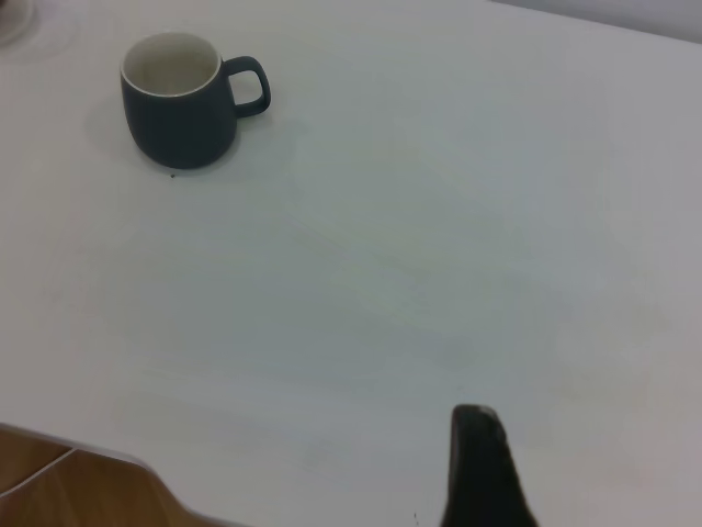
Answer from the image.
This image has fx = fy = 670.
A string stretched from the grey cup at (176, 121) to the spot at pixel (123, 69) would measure 5.7 cm.
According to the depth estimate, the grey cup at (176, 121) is 54.1 cm from the camera.
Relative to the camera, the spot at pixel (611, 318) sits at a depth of 53.3 cm.
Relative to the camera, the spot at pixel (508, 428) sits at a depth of 48.4 cm.
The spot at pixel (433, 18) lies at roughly 71.2 cm from the camera.
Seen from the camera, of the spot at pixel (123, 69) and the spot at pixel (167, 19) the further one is the spot at pixel (167, 19).
